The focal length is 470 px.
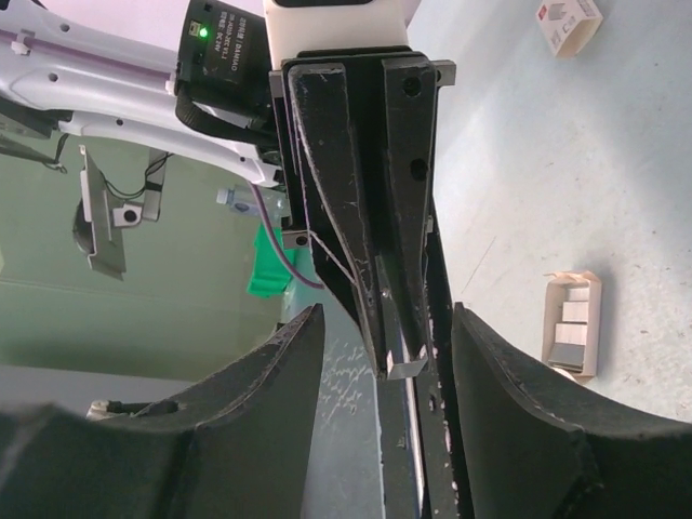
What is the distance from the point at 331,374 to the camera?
25.96 inches

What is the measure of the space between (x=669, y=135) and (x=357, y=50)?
0.174m

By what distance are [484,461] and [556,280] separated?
0.702 ft

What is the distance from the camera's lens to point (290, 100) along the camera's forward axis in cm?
19.1

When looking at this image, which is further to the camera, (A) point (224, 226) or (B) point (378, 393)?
(A) point (224, 226)

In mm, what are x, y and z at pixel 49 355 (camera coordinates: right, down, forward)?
(-1101, 358, 1846)

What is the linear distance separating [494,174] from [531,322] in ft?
0.447

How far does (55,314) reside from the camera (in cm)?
174.9

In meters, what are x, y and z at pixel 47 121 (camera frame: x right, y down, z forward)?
(-0.241, -0.112, 0.401)

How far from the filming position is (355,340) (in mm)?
599

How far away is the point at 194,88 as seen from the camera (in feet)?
0.844

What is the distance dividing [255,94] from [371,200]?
0.111 m

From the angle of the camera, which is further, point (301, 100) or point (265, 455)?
point (301, 100)

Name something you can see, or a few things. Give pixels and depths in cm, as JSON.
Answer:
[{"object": "small cardboard box", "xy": [571, 24], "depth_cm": 29.9}, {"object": "black motor housing", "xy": [224, 49], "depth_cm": 25.2}]

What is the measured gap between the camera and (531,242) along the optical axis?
32.3 centimetres

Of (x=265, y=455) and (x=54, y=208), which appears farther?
(x=54, y=208)

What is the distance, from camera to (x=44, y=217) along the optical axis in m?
1.557

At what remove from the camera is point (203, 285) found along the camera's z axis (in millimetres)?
1766
